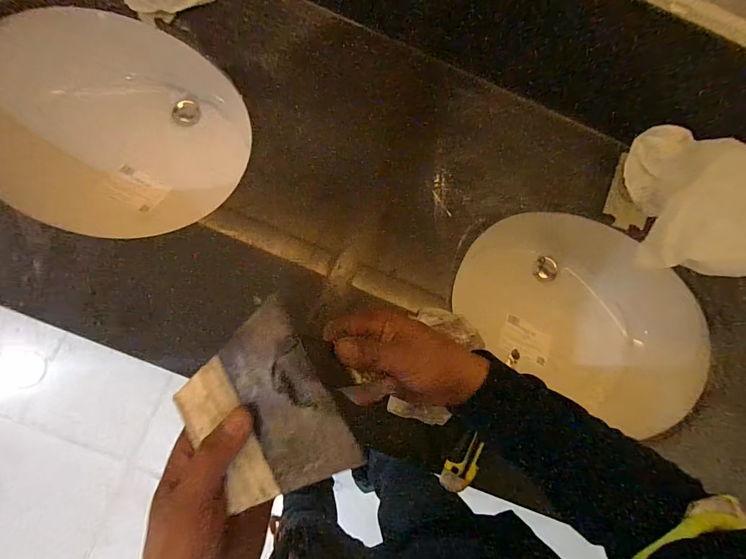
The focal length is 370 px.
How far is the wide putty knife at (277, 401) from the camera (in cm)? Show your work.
Edge pixels: (264, 300), (353, 468)
Real size across the view ≈ 11.6 cm
Size in the image = √((353 − 264)² + (468 − 300)²) = 190 px
Distance from the camera = focal length × real size / size in the image = 370 × 11.6 / 190 = 22.6 cm
